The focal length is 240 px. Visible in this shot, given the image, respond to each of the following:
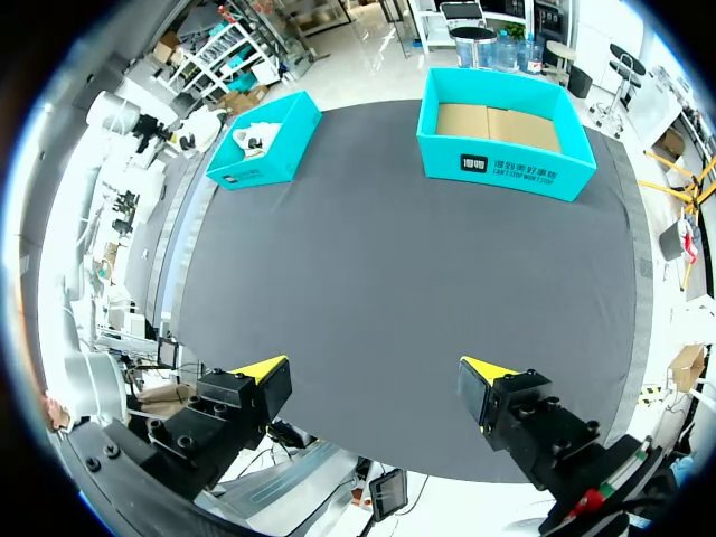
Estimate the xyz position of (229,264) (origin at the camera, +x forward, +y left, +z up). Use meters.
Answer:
(0.660, 0.475, 0.035)

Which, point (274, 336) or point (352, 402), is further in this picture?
point (274, 336)

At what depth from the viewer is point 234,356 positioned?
581 mm

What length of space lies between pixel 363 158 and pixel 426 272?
1.172ft

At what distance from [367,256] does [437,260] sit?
152mm

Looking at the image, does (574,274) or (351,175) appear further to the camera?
(351,175)

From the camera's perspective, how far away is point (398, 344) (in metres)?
0.452

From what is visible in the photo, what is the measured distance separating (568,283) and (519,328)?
14.9cm

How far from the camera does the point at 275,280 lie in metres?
0.579

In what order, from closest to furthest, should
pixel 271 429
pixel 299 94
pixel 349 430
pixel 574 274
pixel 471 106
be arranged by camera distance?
1. pixel 574 274
2. pixel 349 430
3. pixel 471 106
4. pixel 299 94
5. pixel 271 429

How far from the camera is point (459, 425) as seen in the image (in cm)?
37.6

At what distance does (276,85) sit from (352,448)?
13.654ft

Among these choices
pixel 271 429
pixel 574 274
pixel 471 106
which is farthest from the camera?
pixel 271 429

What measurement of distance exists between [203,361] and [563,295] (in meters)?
1.067

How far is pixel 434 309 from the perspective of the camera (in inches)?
17.50

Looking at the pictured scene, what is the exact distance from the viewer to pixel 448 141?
0.373 meters

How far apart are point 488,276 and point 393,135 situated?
17.67 inches

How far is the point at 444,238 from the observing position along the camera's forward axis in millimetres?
467

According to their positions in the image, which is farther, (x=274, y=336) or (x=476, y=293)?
(x=274, y=336)

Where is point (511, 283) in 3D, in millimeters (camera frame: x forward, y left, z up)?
(407, -267, -16)

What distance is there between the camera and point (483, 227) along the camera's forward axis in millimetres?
446

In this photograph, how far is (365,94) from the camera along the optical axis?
5.853ft

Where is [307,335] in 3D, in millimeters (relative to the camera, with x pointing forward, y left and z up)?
(517, 160, -139)
